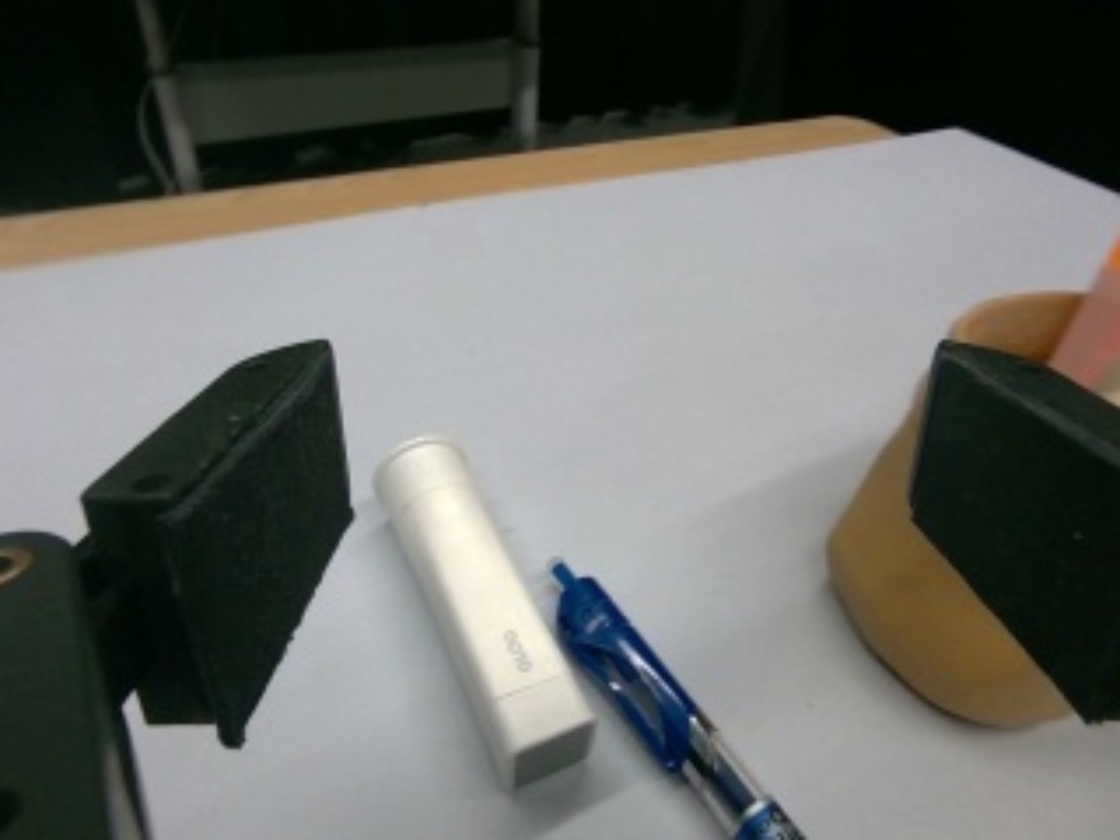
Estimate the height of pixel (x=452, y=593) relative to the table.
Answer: about 1.9 cm
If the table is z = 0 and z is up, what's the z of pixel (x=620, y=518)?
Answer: about 0.0 cm
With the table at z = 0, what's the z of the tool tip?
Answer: about 9.0 cm
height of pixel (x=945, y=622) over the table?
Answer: about 2.8 cm
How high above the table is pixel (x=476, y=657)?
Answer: about 1.8 cm
